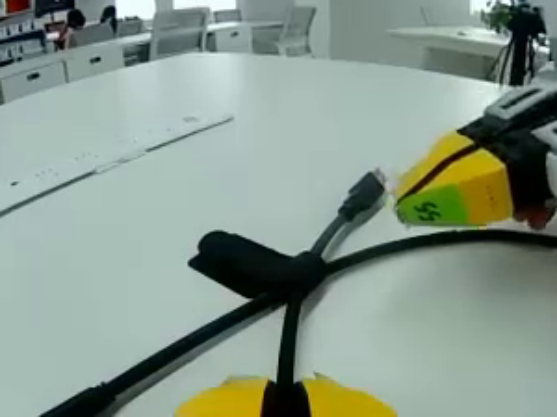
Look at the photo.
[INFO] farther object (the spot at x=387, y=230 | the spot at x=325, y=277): The spot at x=387, y=230
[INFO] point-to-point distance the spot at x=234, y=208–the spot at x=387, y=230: 9.5 cm
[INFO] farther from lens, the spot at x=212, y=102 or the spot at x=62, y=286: The spot at x=212, y=102
